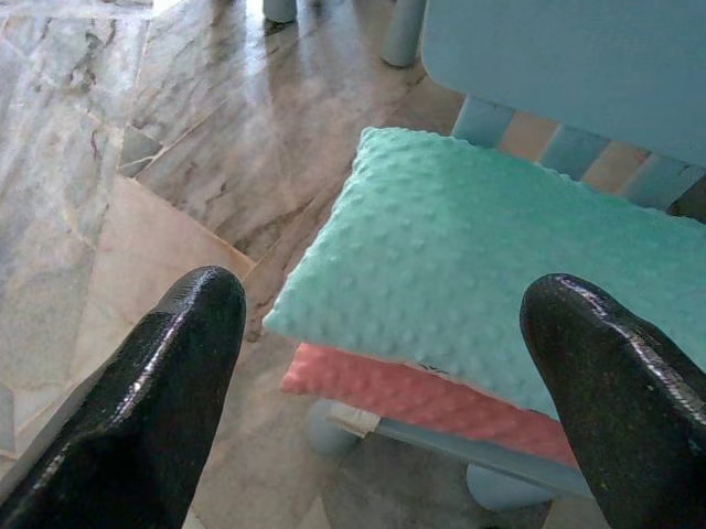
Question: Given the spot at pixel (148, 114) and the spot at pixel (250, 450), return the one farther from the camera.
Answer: The spot at pixel (148, 114)

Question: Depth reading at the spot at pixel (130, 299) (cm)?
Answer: 79.9 cm

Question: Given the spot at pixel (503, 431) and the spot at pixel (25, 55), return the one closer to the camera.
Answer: The spot at pixel (503, 431)

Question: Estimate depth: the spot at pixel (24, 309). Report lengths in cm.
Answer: 77.5 cm

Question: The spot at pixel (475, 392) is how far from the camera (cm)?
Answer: 39.2 cm

